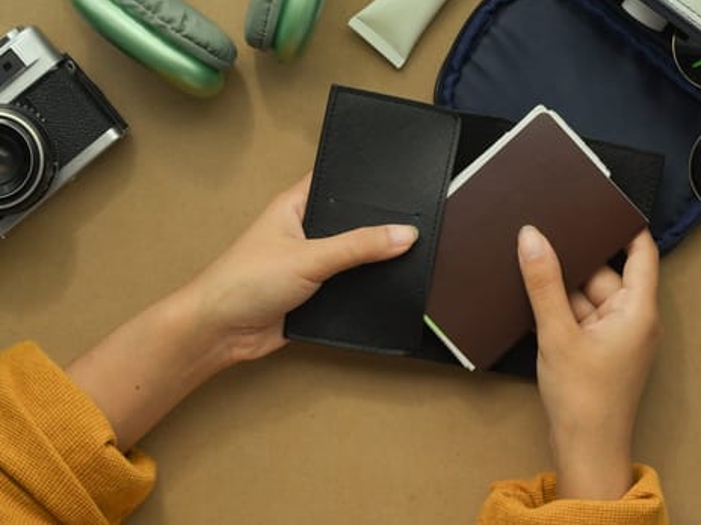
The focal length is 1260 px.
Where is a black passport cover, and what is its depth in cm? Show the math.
Position in the image: (411, 192)
Endpoints: (284, 325), (592, 141)
Size in the image = √((592 - 284)² + (325 - 141)²) = 359 px
True size ≈ 20.2 cm
Depth = focal length × true size / size in the image = 1260 × 20.2 / 359 = 70.9 cm
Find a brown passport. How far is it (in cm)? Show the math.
Position in the image: (494, 224)
Endpoints: (446, 344), (582, 142)
Size in the image = √((582 - 446)² + (344 - 142)²) = 244 px
True size ≈ 13.6 cm
Depth = focal length × true size / size in the image = 1260 × 13.6 / 244 = 70.2 cm
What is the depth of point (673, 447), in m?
0.755
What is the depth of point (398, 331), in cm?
71.0
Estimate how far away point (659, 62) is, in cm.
73.9
